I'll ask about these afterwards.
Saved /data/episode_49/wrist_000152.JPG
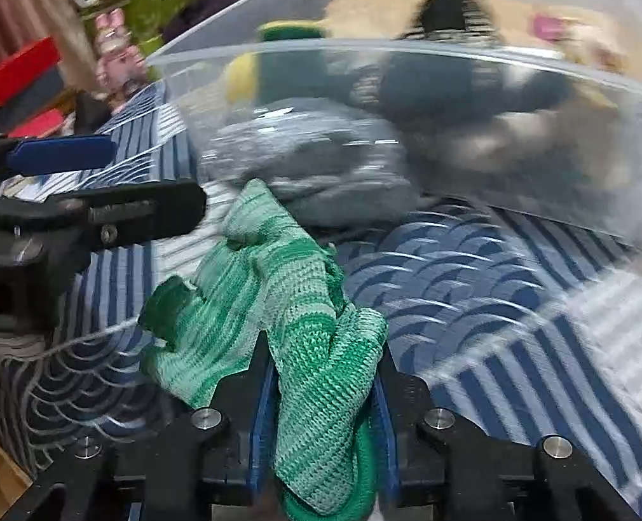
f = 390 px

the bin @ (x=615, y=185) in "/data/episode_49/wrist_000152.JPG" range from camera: 11 cm.
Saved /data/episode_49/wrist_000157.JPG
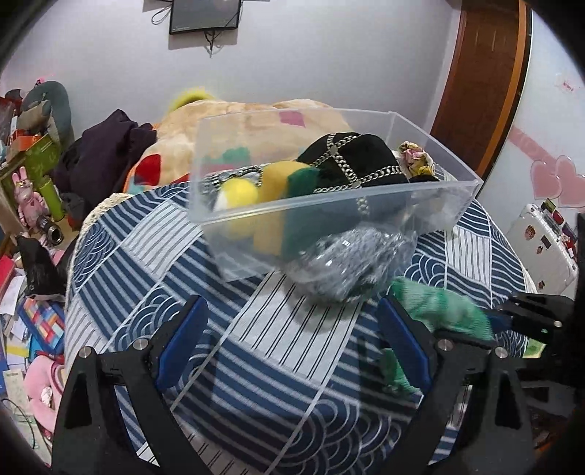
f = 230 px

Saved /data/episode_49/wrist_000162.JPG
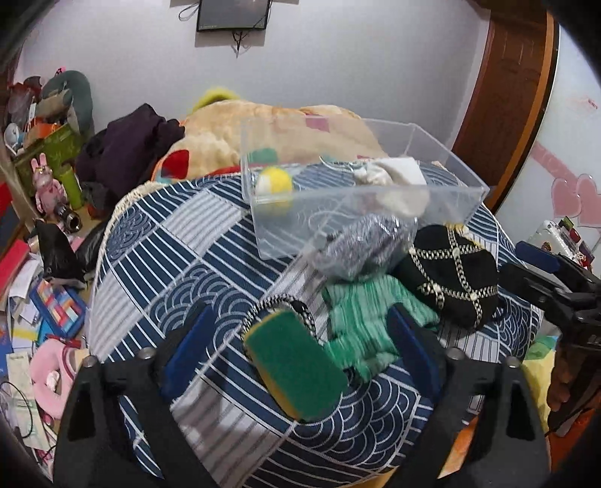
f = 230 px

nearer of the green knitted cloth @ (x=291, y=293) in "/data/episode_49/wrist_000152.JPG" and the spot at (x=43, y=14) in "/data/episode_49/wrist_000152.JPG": The green knitted cloth @ (x=291, y=293) in "/data/episode_49/wrist_000152.JPG".
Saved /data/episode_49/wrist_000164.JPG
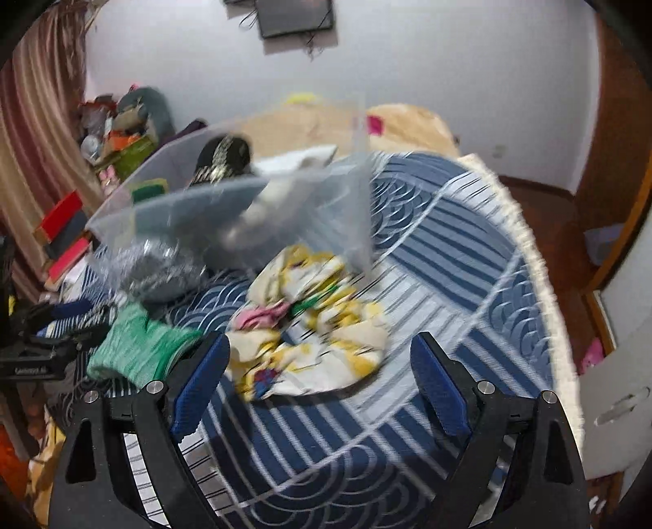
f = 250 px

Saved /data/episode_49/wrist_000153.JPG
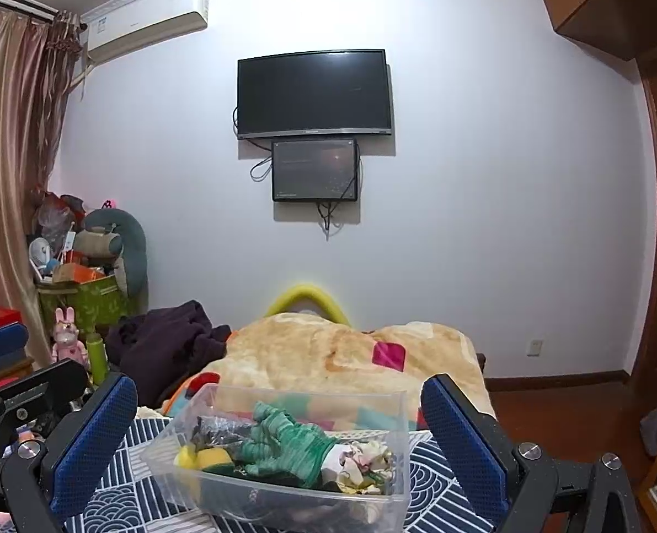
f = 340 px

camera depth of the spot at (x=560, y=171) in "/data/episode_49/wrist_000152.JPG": 12 cm.
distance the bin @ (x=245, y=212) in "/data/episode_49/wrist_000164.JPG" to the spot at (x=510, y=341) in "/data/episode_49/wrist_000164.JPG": 15 cm.
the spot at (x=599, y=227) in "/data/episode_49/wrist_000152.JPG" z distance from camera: 13 cm.
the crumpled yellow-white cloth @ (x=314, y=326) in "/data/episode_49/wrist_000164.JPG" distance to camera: 12 cm.
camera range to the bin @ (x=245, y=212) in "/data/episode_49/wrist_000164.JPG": 12 cm.
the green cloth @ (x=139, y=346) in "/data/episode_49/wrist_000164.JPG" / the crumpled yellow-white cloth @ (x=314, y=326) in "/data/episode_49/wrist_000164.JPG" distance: 11 cm.
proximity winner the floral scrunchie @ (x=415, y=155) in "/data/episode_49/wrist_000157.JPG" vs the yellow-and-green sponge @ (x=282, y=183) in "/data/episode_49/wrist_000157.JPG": The yellow-and-green sponge.
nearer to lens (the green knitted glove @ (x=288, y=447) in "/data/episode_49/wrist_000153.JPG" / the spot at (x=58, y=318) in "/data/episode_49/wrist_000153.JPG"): The green knitted glove @ (x=288, y=447) in "/data/episode_49/wrist_000153.JPG".
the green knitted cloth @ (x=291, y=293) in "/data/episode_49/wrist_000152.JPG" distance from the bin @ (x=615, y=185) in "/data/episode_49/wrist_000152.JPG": 12 cm.
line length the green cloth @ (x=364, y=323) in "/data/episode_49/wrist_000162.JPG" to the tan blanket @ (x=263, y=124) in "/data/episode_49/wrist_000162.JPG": 24 cm.
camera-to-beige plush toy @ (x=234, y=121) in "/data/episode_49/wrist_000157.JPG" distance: 21 cm.
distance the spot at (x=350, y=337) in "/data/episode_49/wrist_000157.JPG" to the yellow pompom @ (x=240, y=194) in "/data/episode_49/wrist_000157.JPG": 13 cm.
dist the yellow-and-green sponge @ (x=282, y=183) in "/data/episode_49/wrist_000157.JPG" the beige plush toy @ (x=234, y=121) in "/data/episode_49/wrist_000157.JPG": 13 cm.
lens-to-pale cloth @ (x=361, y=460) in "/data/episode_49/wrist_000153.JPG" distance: 27 cm.
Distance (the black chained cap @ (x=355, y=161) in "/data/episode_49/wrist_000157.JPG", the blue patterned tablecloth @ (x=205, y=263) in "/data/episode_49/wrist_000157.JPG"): 15 cm.
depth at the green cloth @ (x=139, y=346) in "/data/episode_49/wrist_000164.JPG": 12 cm.
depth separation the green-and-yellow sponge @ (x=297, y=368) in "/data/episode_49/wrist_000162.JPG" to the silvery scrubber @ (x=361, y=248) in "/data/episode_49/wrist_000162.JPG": 5 cm.
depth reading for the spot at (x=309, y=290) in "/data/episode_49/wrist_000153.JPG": 166 cm.
